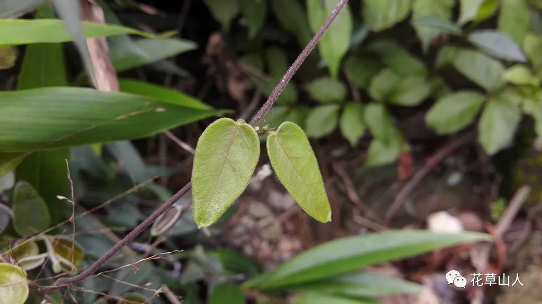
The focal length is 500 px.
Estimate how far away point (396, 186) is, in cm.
37.1
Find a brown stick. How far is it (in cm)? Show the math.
Location: (425, 173)
Edges: (385, 217), (473, 133)
Span in pixels = √((473 - 385)² + (217 - 133)²) = 122 px
Physical span ≈ 9.0 cm
Distance from the camera = focal length · physical span / span in pixels = 500 · 9.0 / 122 = 36.9 cm
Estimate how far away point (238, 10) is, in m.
0.263
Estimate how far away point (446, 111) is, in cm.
27.7
